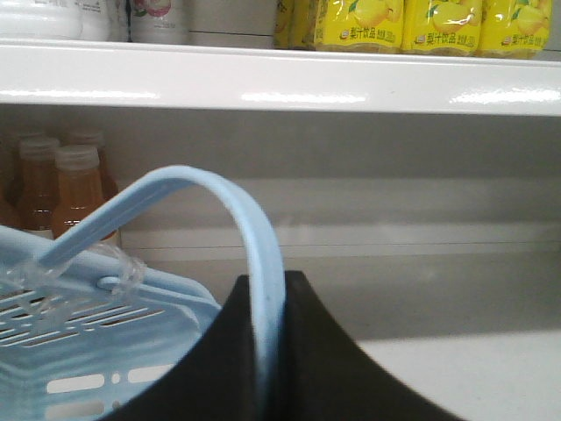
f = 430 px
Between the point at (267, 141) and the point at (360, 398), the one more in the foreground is the point at (360, 398).
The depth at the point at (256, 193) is 61 cm.
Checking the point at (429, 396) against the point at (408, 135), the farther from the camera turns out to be the point at (408, 135).
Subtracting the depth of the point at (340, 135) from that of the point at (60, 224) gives -18 cm.
